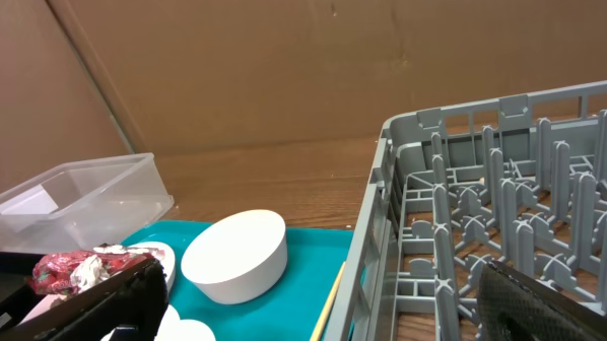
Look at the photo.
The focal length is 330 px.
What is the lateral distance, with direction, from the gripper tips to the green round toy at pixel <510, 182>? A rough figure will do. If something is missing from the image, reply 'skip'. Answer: skip
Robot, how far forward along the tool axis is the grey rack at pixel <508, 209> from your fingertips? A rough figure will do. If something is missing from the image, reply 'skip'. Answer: 15 centimeters
